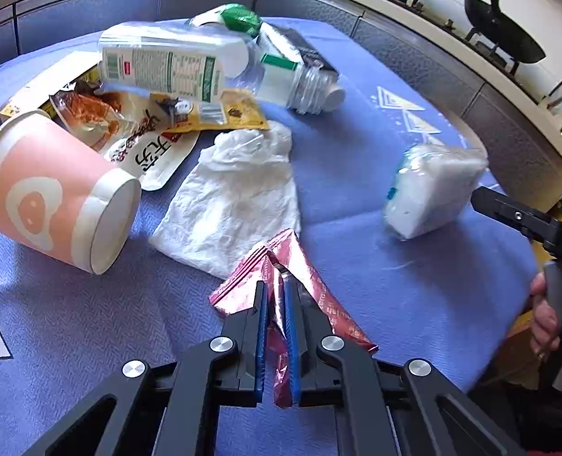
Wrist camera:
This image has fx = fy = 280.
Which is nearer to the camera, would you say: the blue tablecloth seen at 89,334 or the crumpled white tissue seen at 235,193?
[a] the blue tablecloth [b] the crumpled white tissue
a
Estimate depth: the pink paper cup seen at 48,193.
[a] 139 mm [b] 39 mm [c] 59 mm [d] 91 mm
d
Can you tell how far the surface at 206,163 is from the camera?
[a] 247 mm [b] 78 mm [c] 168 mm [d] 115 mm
c
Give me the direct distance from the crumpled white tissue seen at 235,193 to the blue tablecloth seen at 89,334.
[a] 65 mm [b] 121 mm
b
